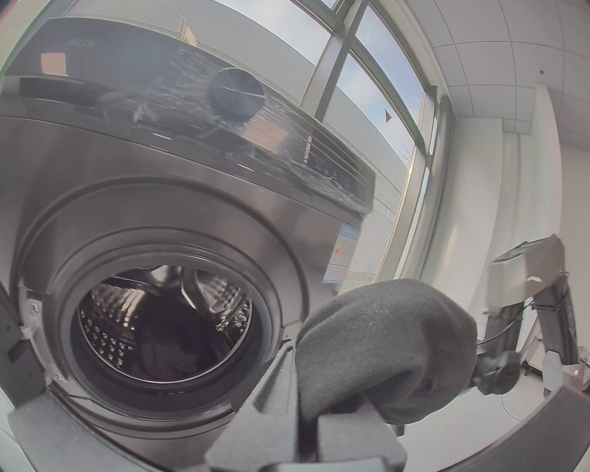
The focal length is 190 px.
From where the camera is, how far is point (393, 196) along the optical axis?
1.679 m

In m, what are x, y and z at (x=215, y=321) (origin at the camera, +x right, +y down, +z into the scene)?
(-0.252, 0.268, 0.531)

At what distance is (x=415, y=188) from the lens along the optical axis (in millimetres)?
1771

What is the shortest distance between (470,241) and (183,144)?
2610 millimetres

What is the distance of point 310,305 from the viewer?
321 mm

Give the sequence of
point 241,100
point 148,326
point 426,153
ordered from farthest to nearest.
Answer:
1. point 426,153
2. point 148,326
3. point 241,100

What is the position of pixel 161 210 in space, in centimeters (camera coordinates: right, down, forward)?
(-13.2, -2.6, 16.2)

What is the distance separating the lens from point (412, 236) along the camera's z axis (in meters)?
1.864

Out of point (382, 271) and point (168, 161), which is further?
point (382, 271)

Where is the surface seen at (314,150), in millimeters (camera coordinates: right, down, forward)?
(26, -116, 240)

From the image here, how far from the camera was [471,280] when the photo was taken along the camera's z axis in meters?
1.581

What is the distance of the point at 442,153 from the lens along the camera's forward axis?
70.00 inches

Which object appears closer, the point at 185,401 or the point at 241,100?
the point at 241,100

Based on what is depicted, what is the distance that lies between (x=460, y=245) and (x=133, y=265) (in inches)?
103.07

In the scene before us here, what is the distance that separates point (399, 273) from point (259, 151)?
2.106m

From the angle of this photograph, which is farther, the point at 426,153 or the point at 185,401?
the point at 426,153

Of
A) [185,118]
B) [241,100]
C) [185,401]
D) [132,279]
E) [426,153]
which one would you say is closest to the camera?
[185,118]

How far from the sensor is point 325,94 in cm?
80.3

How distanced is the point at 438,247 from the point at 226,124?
2.491 metres

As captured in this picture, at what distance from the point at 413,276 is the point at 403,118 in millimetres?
1654

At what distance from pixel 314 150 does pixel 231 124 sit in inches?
4.56

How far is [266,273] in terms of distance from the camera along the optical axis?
256 millimetres

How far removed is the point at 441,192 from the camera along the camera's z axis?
1.860 m
